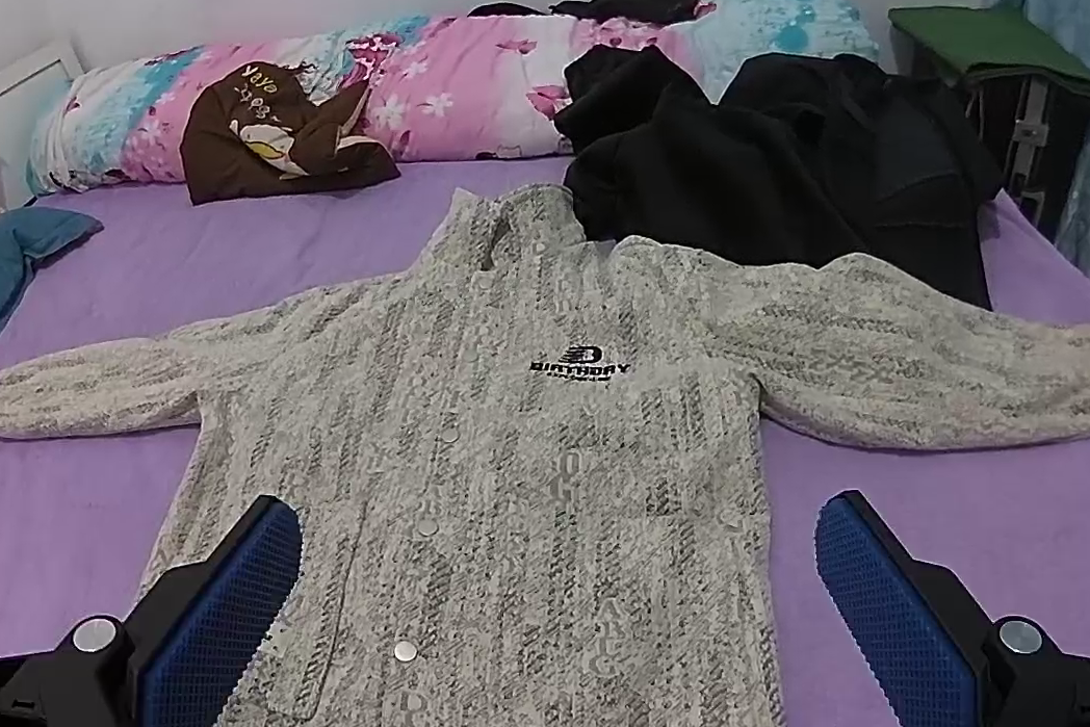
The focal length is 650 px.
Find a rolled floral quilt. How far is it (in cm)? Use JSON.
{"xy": [447, 77], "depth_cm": 109.6}
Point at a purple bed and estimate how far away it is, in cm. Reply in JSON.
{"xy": [1040, 545], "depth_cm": 39.8}
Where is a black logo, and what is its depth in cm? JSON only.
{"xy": [579, 368], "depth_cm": 61.9}
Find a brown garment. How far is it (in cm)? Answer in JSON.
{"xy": [270, 139], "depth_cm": 104.5}
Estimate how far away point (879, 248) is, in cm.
64.2
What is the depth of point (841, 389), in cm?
55.3
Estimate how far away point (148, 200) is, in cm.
113.2
